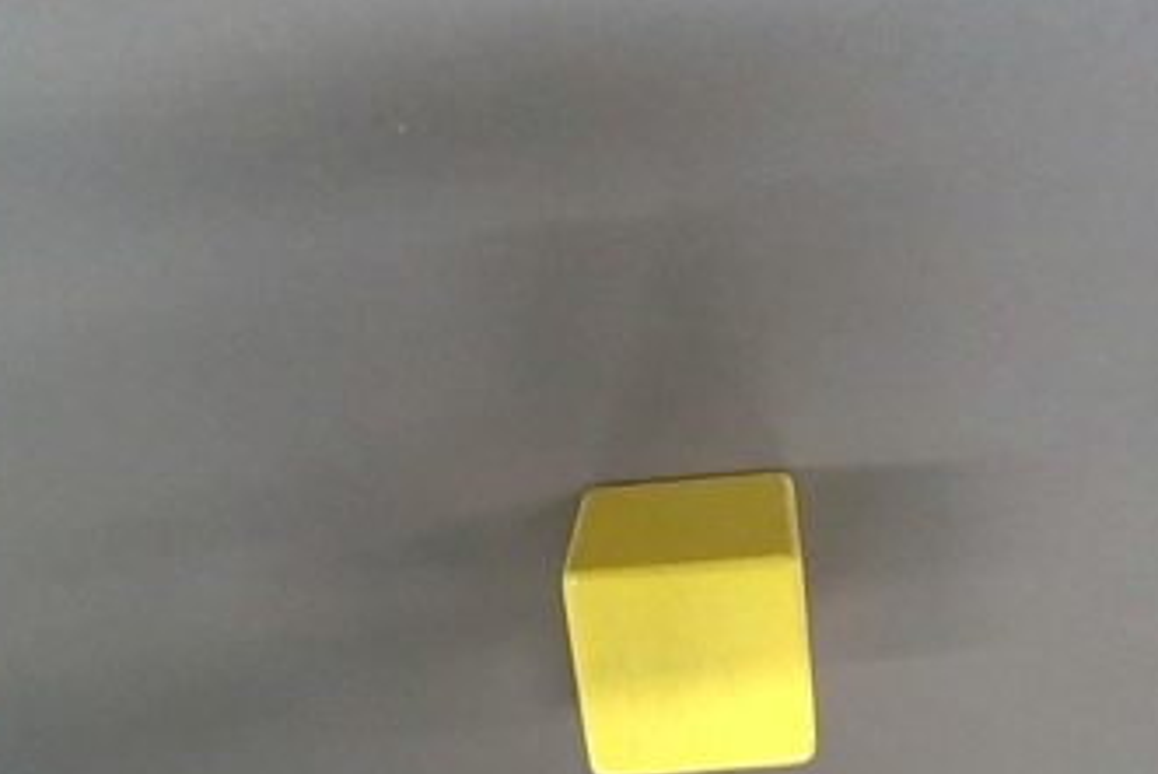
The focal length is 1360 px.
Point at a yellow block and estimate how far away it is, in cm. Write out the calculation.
Location: (683, 572)
Edges: (675, 479), (699, 773)
Size in the image = sqrt((699 - 675)**2 + (773 - 479)**2) = 295 px
Real size ~ 6.6 cm
Distance = focal length * real size / size in the image = 1360 * 6.6 / 295 = 30.4 cm
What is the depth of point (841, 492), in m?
0.323
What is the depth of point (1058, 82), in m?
0.290
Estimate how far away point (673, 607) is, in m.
0.280
